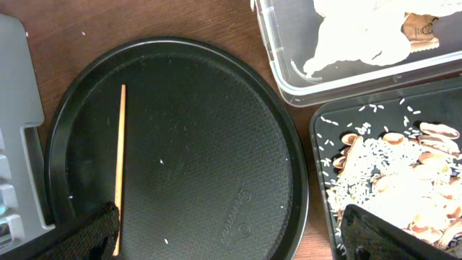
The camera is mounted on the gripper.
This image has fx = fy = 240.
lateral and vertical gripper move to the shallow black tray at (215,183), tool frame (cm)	1.8 left; 11.1 down
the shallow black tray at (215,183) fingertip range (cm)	20.1
